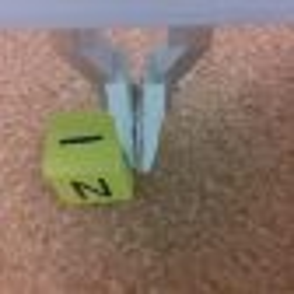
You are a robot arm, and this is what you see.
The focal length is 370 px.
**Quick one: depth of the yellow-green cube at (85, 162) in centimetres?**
The yellow-green cube at (85, 162) lies at roughly 23.6 cm from the camera.

